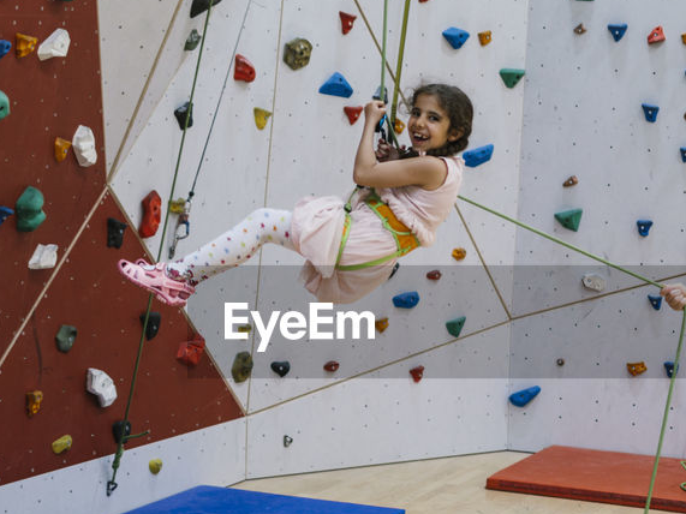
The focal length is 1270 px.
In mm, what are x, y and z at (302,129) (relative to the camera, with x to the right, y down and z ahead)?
(-157, -497, 5011)

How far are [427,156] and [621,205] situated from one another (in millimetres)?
2759

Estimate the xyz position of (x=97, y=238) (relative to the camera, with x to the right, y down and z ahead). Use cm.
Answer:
(-79, -6, 416)

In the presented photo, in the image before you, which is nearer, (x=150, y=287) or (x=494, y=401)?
(x=150, y=287)

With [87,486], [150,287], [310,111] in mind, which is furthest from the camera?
[310,111]

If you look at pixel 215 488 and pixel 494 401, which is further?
pixel 494 401

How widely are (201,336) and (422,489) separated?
3.69 ft

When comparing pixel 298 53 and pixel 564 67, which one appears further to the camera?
pixel 564 67

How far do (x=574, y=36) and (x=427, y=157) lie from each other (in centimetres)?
287

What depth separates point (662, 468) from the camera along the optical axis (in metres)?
5.41

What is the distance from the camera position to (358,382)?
5.39 metres

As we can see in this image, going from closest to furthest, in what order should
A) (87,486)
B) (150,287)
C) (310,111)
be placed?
1. (150,287)
2. (87,486)
3. (310,111)

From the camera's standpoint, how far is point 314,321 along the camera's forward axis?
520 centimetres

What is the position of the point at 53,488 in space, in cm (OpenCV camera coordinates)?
(-93, 74, 410)

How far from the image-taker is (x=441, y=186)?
317 cm

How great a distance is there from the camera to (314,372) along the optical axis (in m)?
5.23

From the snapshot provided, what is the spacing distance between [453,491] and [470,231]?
1.21m

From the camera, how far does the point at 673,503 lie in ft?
15.8

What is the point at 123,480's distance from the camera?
174 inches

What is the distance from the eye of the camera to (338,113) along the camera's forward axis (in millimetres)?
5159

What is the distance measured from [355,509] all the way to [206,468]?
0.66 m

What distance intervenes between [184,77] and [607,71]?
2.15 meters

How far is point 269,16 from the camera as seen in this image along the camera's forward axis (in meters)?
4.78
